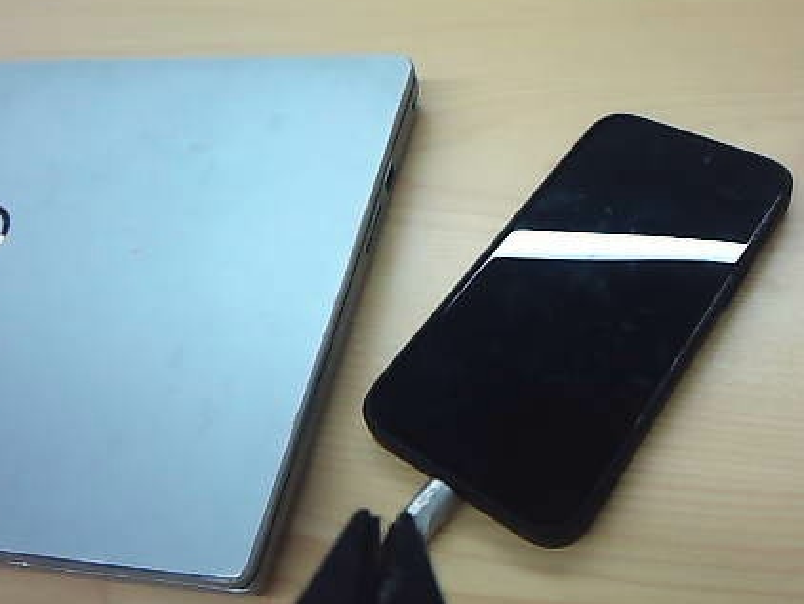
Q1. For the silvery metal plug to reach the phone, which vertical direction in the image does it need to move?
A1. up

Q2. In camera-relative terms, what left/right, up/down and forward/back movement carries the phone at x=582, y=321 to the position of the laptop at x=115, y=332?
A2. left 16 centimeters, down 1 centimeter and forward 1 centimeter

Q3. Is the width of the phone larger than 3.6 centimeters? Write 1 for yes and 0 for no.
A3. 1

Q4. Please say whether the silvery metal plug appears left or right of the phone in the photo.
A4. left

